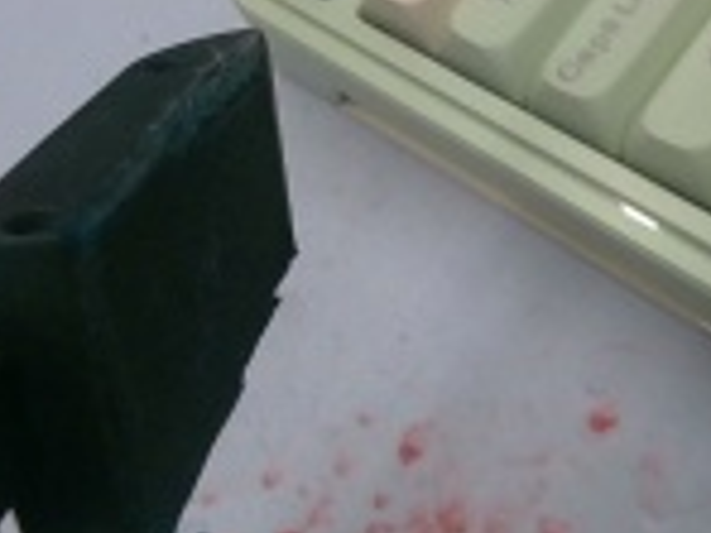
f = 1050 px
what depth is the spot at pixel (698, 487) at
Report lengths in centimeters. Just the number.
14.1
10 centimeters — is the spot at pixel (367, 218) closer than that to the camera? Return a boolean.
False
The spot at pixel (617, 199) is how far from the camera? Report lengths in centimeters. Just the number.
14.0
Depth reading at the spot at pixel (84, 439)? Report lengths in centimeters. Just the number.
8.3
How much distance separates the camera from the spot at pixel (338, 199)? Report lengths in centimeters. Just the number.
20.1
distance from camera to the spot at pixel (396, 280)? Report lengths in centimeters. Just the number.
18.6
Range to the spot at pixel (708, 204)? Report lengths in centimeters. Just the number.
13.1
